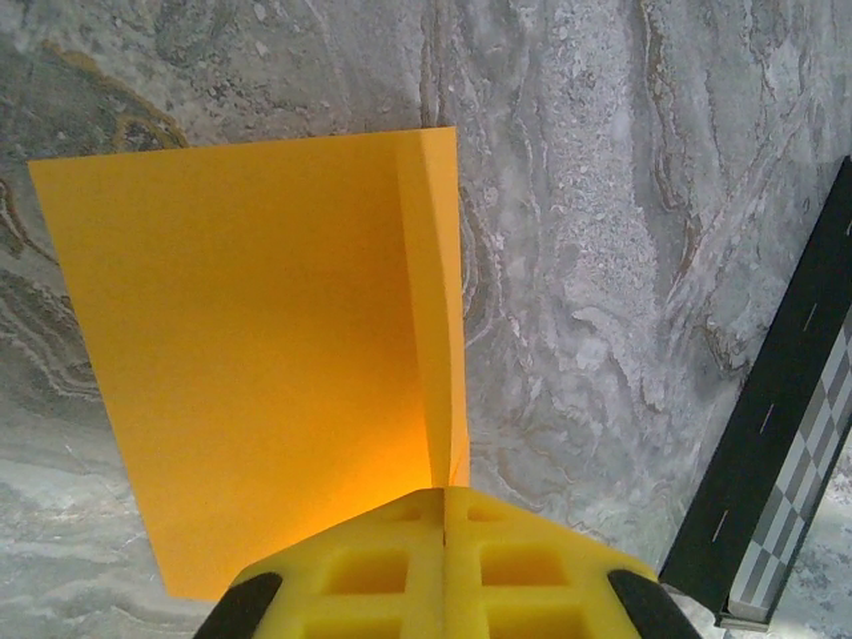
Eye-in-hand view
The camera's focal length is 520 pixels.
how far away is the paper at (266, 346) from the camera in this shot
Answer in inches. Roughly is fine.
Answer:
About 5 in
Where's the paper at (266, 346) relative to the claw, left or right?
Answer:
Left
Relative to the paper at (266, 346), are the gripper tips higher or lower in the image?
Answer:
Lower
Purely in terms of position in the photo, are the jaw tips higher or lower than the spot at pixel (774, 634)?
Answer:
Higher
